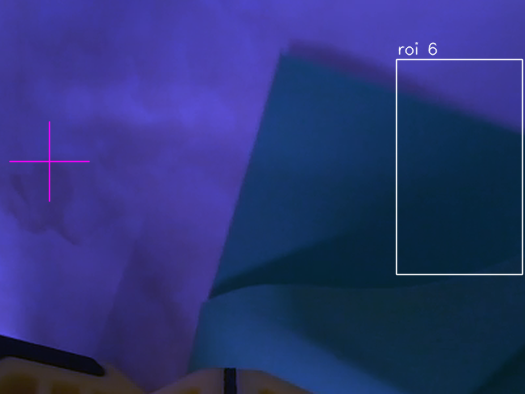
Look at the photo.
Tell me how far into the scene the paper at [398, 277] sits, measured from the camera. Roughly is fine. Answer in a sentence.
The distance from the camera to the paper at [398, 277] is 0.10 metres.
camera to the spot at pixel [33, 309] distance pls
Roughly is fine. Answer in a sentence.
Looking through the camera, the spot at pixel [33, 309] is about 0.18 metres away.
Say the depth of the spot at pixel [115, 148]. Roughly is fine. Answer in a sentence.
The distance between the lens and the spot at pixel [115, 148] is 0.15 metres.
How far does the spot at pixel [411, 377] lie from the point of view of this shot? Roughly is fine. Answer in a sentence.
Looking through the camera, the spot at pixel [411, 377] is about 0.10 metres away.
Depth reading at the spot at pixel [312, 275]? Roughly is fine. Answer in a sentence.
The photo places the spot at pixel [312, 275] at a depth of 0.11 metres.
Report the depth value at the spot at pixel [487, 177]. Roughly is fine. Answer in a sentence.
The camera sees the spot at pixel [487, 177] at a depth of 0.09 metres.
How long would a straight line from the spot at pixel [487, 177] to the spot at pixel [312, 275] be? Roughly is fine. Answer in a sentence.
Measured point to point, the spot at pixel [487, 177] and the spot at pixel [312, 275] are 0.04 metres apart.
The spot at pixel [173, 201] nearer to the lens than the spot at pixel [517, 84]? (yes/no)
No
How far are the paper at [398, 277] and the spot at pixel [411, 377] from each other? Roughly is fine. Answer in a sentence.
The paper at [398, 277] and the spot at pixel [411, 377] sit about 0.02 metres from each other.
